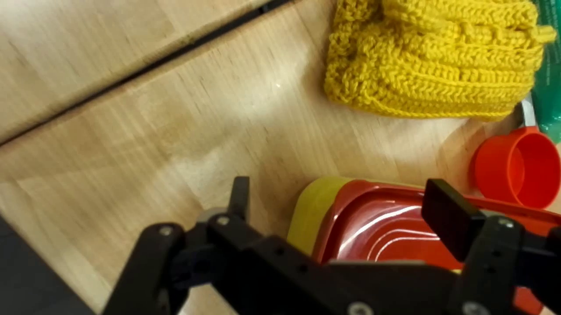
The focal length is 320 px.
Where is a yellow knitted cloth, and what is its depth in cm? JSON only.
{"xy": [438, 65], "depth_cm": 21.4}
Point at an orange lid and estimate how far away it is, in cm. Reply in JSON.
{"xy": [385, 223], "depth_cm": 18.4}
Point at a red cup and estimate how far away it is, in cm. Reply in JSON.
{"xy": [517, 169], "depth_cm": 31.7}
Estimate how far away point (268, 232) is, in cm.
25.7
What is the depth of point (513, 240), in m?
0.103
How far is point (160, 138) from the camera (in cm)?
20.9
